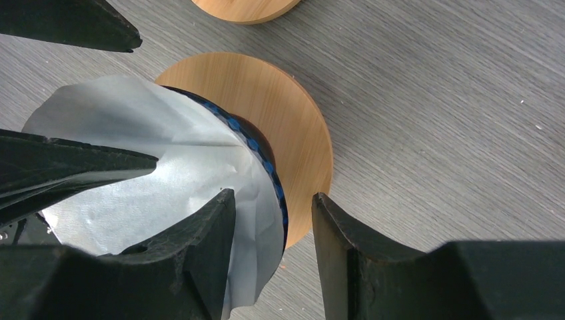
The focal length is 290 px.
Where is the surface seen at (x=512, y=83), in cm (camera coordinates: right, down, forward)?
(16.2, -5.6, 19.8)

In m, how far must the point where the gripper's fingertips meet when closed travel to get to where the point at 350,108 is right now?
0.117

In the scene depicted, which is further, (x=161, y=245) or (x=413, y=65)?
(x=413, y=65)

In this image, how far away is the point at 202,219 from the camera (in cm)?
10.3

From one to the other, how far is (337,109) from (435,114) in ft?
0.238

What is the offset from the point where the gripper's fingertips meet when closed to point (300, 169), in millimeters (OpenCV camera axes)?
(14, -15, 1)

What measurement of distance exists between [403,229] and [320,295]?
10.4cm

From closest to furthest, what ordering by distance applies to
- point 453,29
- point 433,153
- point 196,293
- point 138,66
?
point 196,293, point 453,29, point 433,153, point 138,66

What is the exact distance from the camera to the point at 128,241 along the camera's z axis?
13.4cm

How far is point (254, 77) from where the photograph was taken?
0.475 feet

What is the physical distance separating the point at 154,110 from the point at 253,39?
15.4 cm

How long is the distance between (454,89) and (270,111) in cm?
14.7

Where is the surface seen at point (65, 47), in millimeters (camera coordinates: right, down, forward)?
(-209, -113, 279)

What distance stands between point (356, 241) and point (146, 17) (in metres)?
0.265

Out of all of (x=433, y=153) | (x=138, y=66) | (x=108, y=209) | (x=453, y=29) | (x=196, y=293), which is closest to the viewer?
(x=196, y=293)

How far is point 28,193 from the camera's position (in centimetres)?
8.3

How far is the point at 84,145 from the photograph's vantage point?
0.091 m

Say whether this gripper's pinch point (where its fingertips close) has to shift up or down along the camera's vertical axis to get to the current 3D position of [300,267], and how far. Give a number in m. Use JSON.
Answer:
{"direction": "down", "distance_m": 0.082}

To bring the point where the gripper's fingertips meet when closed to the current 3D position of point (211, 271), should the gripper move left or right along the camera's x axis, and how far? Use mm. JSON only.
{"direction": "left", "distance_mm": 19}

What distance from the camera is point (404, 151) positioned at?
0.744ft

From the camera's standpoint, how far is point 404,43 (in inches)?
8.18

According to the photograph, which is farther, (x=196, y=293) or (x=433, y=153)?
(x=433, y=153)

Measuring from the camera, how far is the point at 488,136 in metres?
0.210

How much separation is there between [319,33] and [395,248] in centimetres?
18.9

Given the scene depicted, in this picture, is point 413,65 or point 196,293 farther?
point 413,65

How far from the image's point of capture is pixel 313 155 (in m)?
0.148

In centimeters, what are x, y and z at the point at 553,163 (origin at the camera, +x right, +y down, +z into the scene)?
(19.6, 0.0, 20.4)
